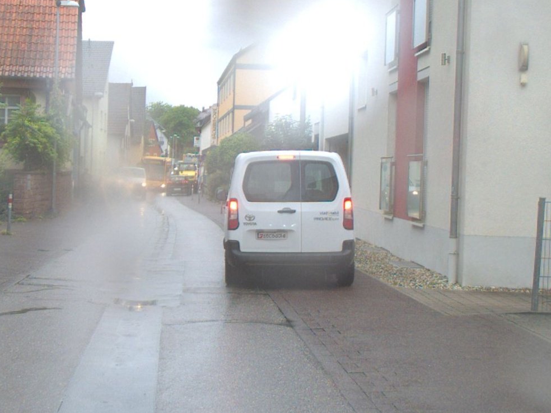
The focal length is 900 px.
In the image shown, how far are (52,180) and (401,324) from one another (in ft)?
65.9

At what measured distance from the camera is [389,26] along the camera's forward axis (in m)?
19.0

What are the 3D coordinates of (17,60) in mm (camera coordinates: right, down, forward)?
(-8389, -4531, 28627)

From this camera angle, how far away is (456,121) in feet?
46.2

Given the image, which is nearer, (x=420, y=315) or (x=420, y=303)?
(x=420, y=315)

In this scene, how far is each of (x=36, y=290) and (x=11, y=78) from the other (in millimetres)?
18291

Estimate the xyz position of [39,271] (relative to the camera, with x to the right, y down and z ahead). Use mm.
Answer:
(-3487, 930, 13163)

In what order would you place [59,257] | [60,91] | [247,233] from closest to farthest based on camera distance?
[247,233]
[59,257]
[60,91]

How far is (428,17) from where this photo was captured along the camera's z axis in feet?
50.4

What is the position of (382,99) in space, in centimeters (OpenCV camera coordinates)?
(231, -223, 1992)

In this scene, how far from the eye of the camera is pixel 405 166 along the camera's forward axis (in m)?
17.5

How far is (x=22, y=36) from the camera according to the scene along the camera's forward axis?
1148 inches

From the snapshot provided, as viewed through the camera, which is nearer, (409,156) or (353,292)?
(353,292)

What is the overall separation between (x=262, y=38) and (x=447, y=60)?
50.4 meters

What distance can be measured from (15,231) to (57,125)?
265 inches

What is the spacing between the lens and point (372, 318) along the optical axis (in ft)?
31.9

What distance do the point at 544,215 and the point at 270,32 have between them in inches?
2039

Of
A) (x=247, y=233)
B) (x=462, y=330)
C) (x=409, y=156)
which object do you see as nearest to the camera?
(x=462, y=330)

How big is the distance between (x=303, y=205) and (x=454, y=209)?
9.98ft

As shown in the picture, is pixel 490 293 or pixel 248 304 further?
pixel 490 293

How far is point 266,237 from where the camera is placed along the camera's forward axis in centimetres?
1207

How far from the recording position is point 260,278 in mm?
11990

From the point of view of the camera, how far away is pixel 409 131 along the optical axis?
17176 millimetres
